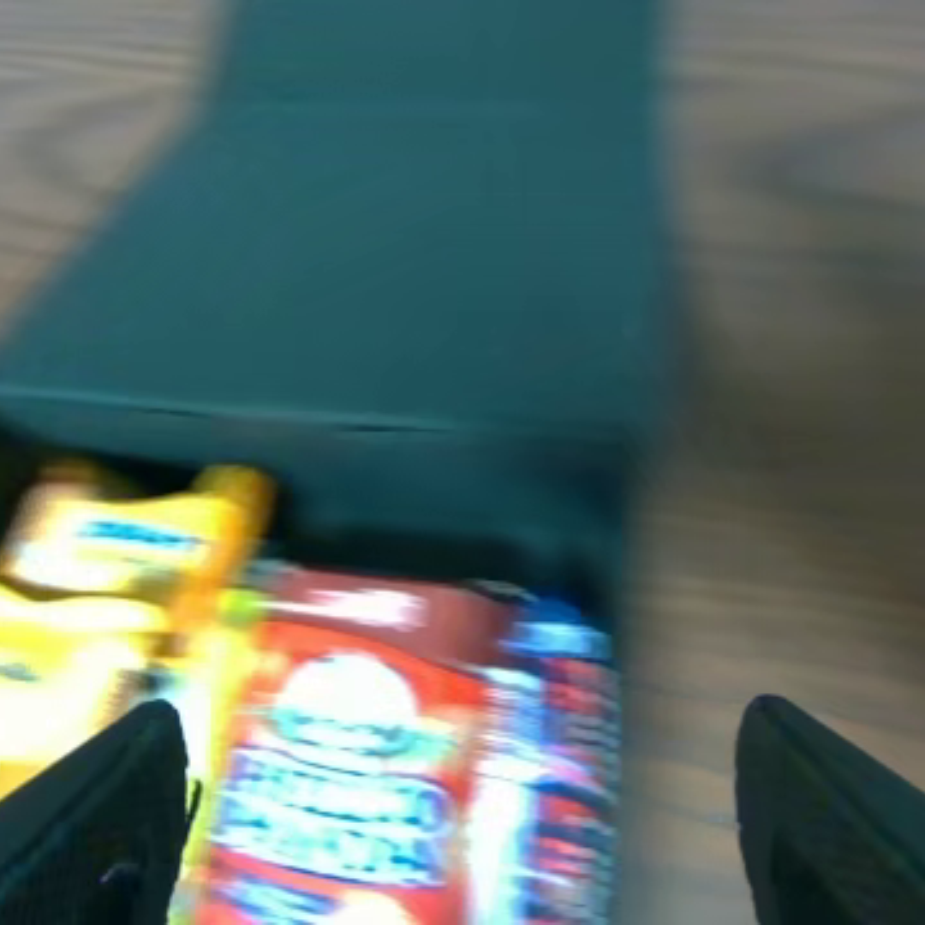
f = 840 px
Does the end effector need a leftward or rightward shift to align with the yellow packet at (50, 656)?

Left.

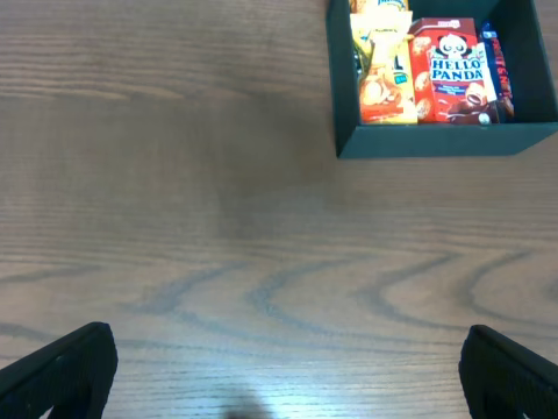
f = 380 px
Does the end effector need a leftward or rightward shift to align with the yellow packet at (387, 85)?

Right.

